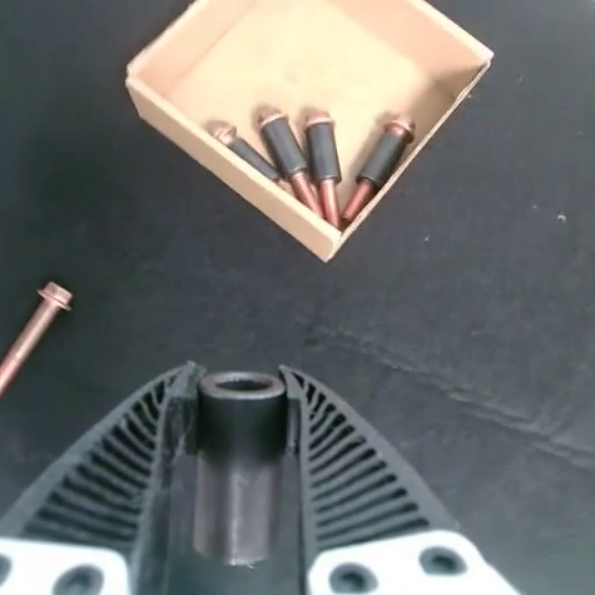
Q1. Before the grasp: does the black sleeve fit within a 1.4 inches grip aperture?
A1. Yes

